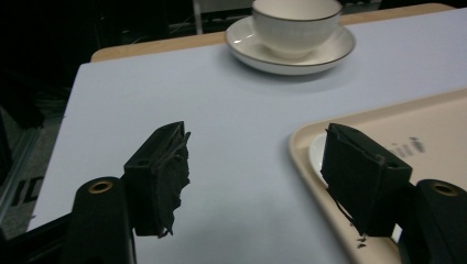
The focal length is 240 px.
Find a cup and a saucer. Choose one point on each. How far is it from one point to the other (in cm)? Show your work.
Cup: at (295, 24), depth ~ 27.4 cm
Saucer: at (251, 46), depth ~ 35.6 cm
Difference in the image plane ~ 4.5 cm
Depth difference = 35.6 - 27.4 = 8.2 cm
Distance = sqrt(difference in the image plane**2 + depth difference**2) = sqrt(4.5**2 + 8.2**2) = 9.4 cm
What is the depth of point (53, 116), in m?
1.246
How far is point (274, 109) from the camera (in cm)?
27.2
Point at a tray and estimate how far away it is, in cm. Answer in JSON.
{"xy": [419, 127], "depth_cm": 24.3}
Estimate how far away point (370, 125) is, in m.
0.244
